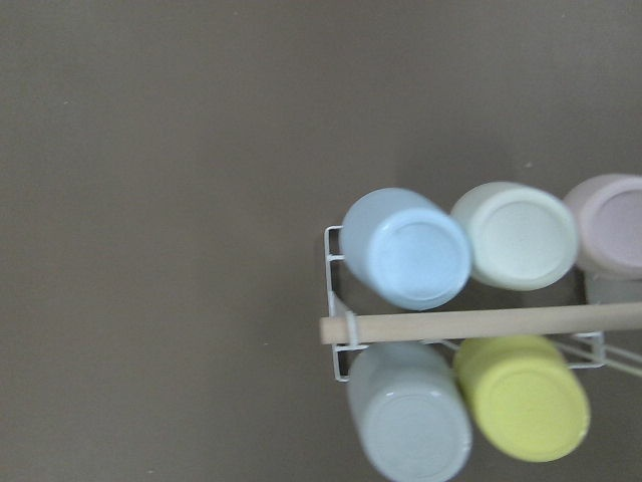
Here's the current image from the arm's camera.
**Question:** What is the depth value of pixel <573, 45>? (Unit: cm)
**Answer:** 43.6

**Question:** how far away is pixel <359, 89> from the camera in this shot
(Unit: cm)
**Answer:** 42.7

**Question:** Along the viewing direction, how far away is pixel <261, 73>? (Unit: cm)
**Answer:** 42.6

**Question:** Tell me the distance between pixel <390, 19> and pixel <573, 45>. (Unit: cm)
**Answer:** 17.3

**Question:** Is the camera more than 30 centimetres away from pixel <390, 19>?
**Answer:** Yes

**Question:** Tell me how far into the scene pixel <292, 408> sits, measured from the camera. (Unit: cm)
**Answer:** 40.8

